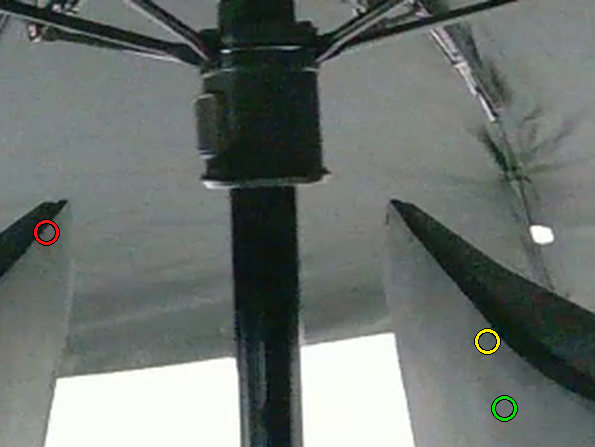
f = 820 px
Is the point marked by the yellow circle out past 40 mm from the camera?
yes
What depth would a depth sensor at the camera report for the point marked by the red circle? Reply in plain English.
The distance from the camera to the point marked by the red circle comes out to 126 mm.
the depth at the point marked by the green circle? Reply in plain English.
In camera coordinates, the point marked by the green circle has a depth of 93 mm.
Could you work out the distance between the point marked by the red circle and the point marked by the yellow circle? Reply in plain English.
In the real scene, the point marked by the red circle and the point marked by the yellow circle are separated by 68 mm, point to point.
